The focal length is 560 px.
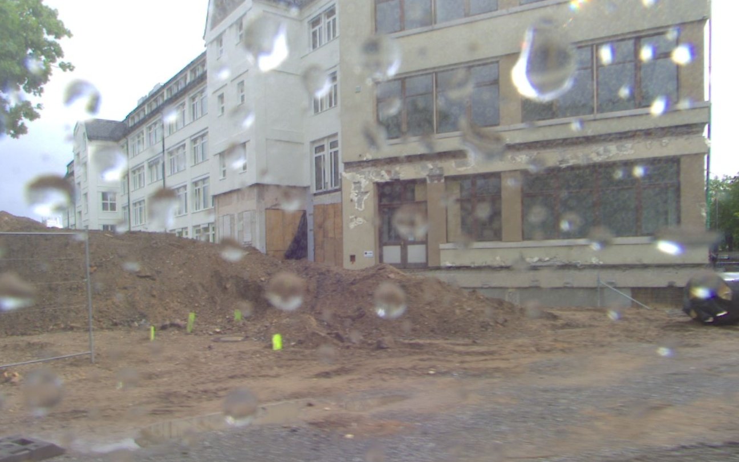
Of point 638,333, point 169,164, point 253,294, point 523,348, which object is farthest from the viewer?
point 169,164

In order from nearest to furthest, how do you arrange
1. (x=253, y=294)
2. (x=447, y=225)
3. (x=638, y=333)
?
(x=638, y=333) < (x=253, y=294) < (x=447, y=225)

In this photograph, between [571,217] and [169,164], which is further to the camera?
[169,164]

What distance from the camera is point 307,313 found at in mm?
12452

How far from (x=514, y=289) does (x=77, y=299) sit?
605 inches

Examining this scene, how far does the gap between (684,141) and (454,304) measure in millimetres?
12026

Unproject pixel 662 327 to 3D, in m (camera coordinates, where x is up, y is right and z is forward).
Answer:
(-2.04, 6.37, 12.59)

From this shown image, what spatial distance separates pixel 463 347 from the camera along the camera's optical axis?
32.3 ft

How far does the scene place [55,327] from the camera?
36.9ft

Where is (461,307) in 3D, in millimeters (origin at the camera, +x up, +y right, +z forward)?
(-1583, 1962, 12092)

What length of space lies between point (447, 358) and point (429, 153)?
1489cm

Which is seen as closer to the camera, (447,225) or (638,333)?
(638,333)

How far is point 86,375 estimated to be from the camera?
728 cm

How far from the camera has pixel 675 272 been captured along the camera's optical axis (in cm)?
1955

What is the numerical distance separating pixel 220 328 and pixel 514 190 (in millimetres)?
13623

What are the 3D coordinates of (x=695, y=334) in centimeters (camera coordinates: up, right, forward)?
(-200, 646, 1151)

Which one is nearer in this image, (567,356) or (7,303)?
(567,356)

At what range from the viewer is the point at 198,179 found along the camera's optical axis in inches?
2005

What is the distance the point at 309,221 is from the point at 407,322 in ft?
83.9

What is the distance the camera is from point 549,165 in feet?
69.4

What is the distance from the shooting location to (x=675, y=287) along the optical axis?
777 inches

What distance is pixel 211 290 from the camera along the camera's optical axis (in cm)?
1381

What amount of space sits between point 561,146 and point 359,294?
12.0m
